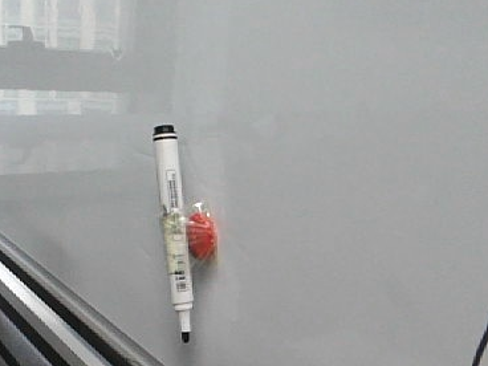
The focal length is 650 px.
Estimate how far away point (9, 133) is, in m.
0.669
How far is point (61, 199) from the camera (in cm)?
58.6
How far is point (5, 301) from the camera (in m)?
0.771
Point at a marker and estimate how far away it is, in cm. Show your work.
Position in the image: (174, 235)
Opposite edges: (163, 124), (186, 341)
Size in the image = sqrt((186 - 163)^2 + (341 - 124)^2) = 218 px
True size: about 13.5 cm
Depth = focal length * true size / size in the image = 650 * 13.5 / 218 = 40.3 cm
